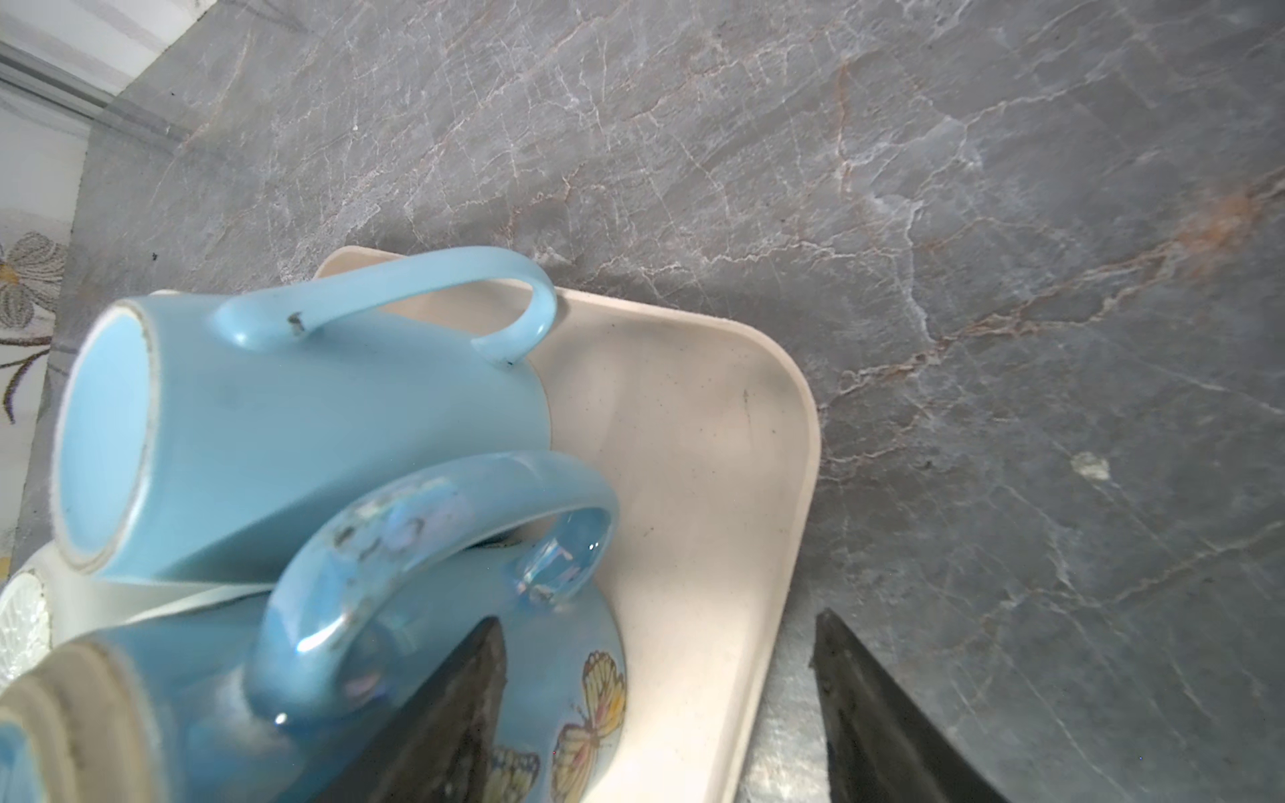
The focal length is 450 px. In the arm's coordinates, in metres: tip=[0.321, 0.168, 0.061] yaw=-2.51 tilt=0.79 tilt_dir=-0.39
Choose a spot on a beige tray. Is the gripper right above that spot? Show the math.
Beige tray: at (680, 399)
Going straight down, the gripper lands at: (729, 596)
Gap right in the image ≈ -0.015 m
Gap up in the image ≈ 0.058 m
Image right, in the arm's axes = (cos(yaw), sin(yaw)) = (cos(-2.51), sin(-2.51)) = (-0.807, -0.590)
Image up, in the arm's axes = (-sin(yaw), cos(yaw)) = (0.590, -0.807)
Move = gap right × image right + gap up × image up = -0.015 × (-0.807, -0.590) + 0.058 × (0.590, -0.807) = (0.046, -0.038) m
Target = tip + move = (0.321, 0.168) + (0.046, -0.038) = (0.367, 0.130) m
Length of the move = √(0.046² + (-0.038)²) = 0.060 m
Lined up (within 0.02 m)? 0.060 ≥ 0.02, so no
